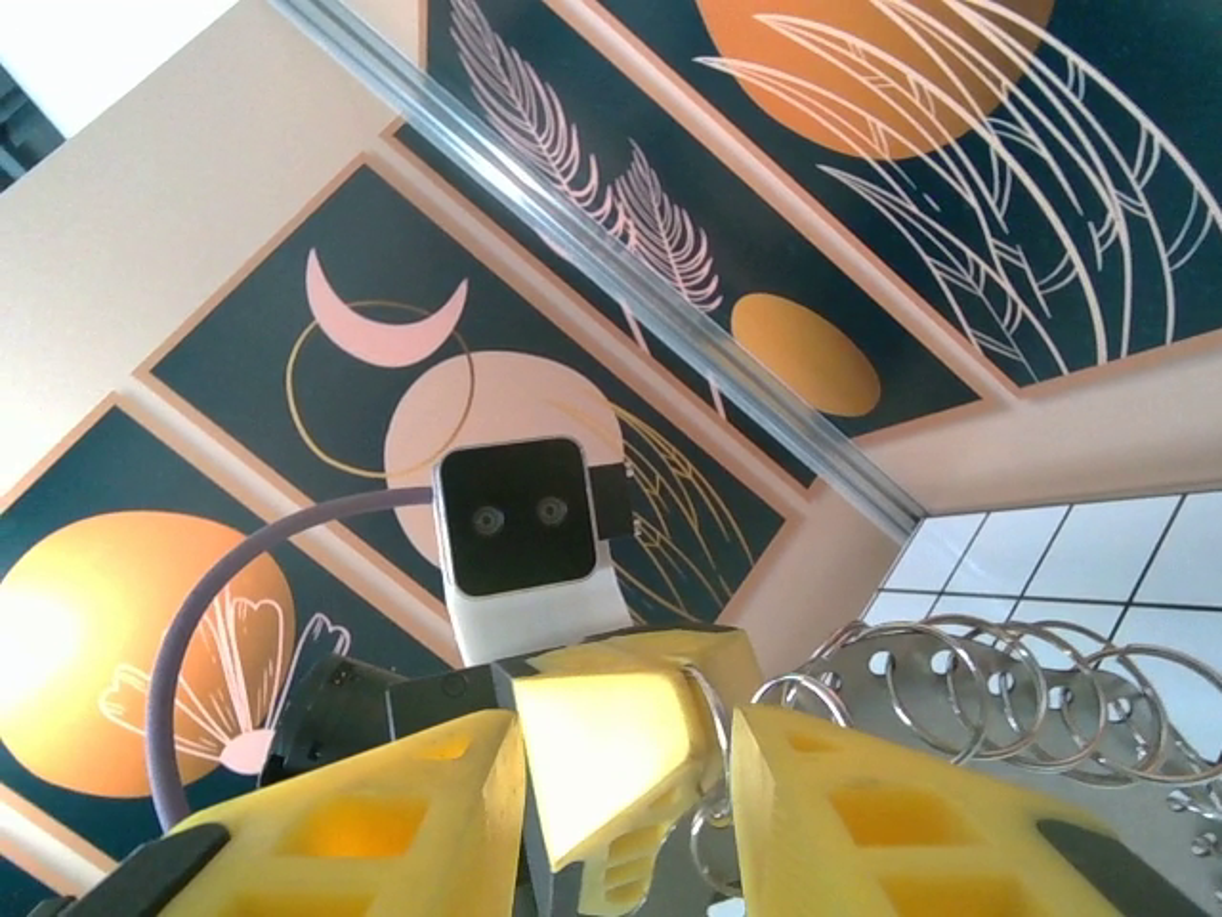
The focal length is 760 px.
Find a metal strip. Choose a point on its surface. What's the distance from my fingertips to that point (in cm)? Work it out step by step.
Where the fingertips would meet: pixel (627, 744), depth ≈ 9.3 cm
Metal strip: pixel (354, 37), depth ≈ 79.0 cm
Ahead = object depth − fingertip depth = 79.0 − 9.3 = 69.7 cm
Right of the fingertips ≈ -27.3 cm
Down from the fingertips ≈ -48.8 cm
Distance = √(ahead² + right² + down²) = √(69.7² + (-27.3)² + (-48.8)²) = 89.4 cm
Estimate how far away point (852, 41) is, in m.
0.458
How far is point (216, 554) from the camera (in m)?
0.717
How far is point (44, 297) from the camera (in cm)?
70.3
